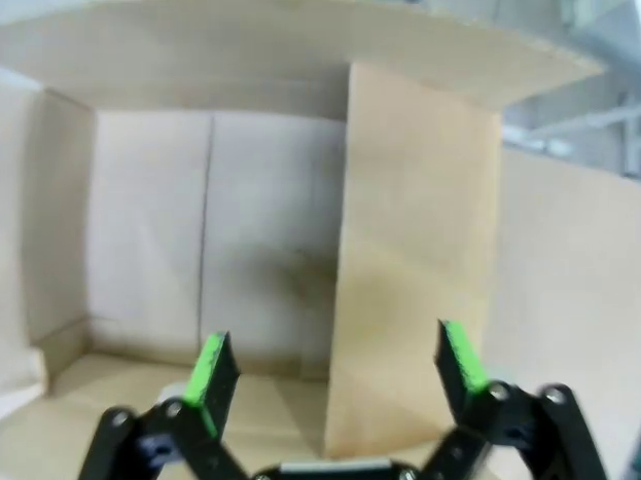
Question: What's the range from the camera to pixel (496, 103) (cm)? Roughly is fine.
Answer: That's 22 centimetres.

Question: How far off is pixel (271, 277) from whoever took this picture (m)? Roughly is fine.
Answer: Depth: 0.35 metres.

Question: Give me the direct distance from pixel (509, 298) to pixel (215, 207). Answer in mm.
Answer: My estimate is 316 millimetres.

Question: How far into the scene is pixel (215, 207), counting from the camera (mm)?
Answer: Close to 342 millimetres.

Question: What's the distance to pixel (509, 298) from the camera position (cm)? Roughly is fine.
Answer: It's roughly 36 centimetres from the lens.

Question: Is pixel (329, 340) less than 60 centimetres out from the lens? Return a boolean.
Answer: True

